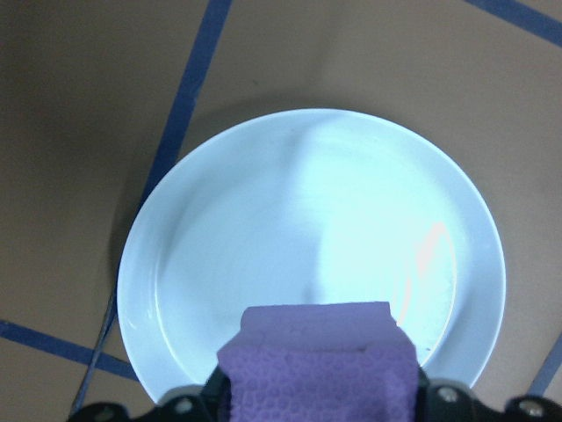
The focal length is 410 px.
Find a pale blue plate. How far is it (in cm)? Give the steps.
Position in the image: (307, 229)
Edge pixels: (120, 261), (500, 241)
Apparent size = sqrt((500 - 120)^2 + (261 - 241)^2) = 381 px
Actual size ≈ 19.8 cm
Distance = focal length * actual size / apparent size = 410 * 19.8 / 381 = 21.3 cm
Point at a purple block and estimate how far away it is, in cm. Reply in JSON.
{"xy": [316, 370], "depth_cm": 12.0}
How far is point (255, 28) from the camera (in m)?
0.200
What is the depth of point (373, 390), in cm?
11.9
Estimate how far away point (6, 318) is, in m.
0.221
